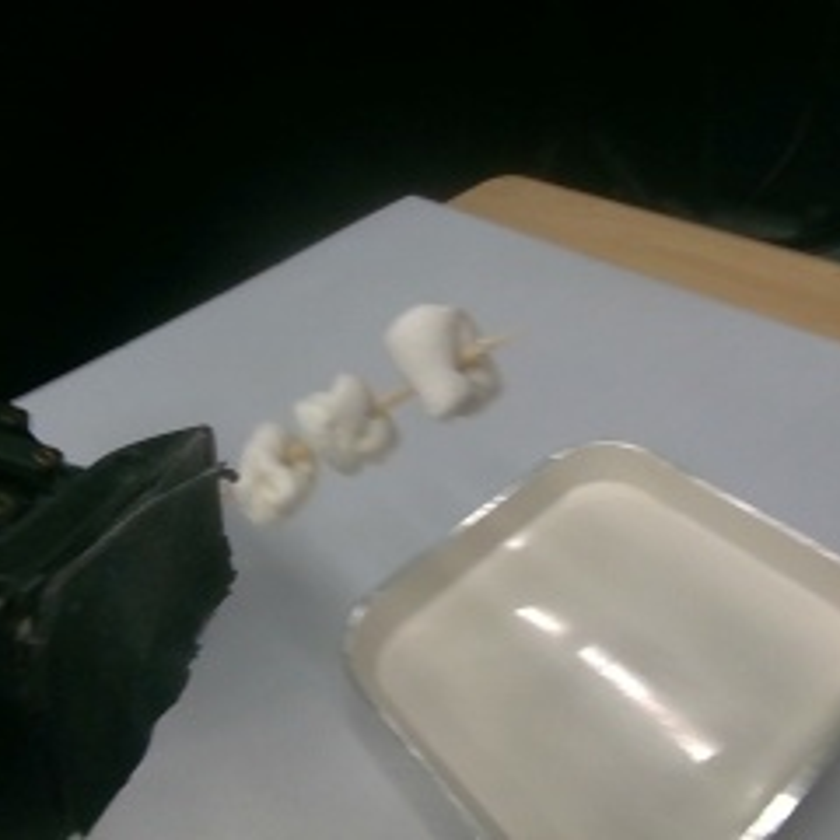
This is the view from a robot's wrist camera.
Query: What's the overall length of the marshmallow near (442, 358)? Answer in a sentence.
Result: It comes to about 2.6 cm.
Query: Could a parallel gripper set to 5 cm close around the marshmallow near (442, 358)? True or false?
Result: true
